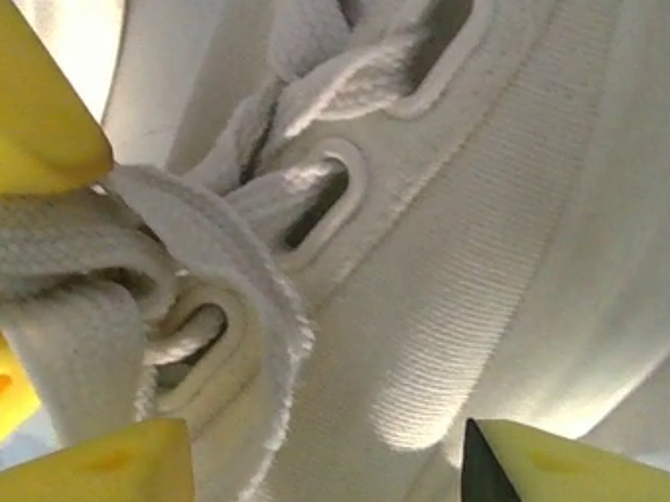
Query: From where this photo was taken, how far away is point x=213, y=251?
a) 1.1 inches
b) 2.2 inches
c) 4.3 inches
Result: c) 4.3 inches
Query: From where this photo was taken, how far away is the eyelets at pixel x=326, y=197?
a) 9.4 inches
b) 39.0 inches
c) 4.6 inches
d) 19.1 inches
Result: c) 4.6 inches
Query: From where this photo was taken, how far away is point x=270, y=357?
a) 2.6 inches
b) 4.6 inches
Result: b) 4.6 inches
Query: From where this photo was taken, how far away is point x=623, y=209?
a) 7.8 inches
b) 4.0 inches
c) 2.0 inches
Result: b) 4.0 inches
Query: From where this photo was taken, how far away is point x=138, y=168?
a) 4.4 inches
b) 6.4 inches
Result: a) 4.4 inches
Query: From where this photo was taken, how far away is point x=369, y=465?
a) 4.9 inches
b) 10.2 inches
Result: a) 4.9 inches
